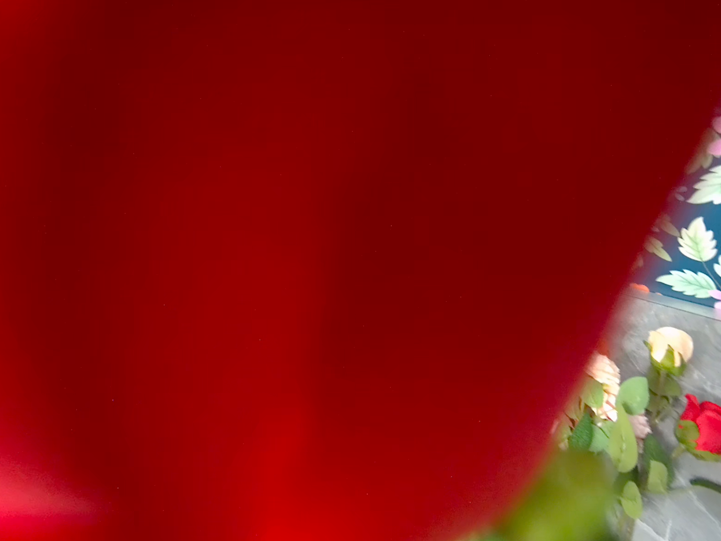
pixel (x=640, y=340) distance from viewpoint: 0.440 metres.
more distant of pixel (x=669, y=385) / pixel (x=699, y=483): Pixel (x=669, y=385).
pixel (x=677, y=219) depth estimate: 0.405 metres.
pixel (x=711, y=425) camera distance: 0.294 metres.
